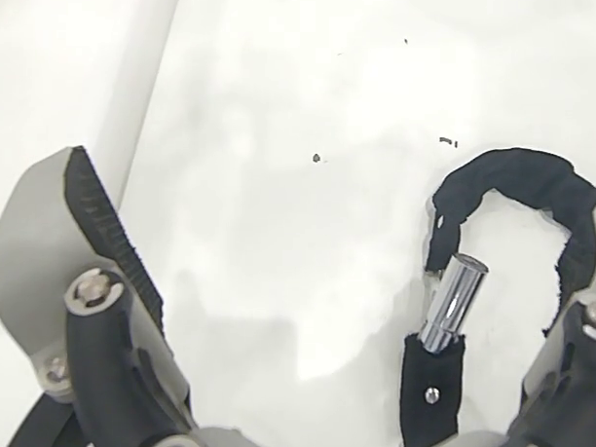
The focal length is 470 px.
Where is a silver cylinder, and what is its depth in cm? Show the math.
Position in the image: (462, 276)
Edges: (430, 352), (471, 257)
Apparent size = sqrt((471 - 430)^2 + (352 - 257)^2) = 103 px
Actual size ≈ 5.0 cm
Distance from the camera = focal length * actual size / apparent size = 470 * 5.0 / 103 = 22.8 cm
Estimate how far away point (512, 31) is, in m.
0.33
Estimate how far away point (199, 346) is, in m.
0.24
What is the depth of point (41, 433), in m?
0.08
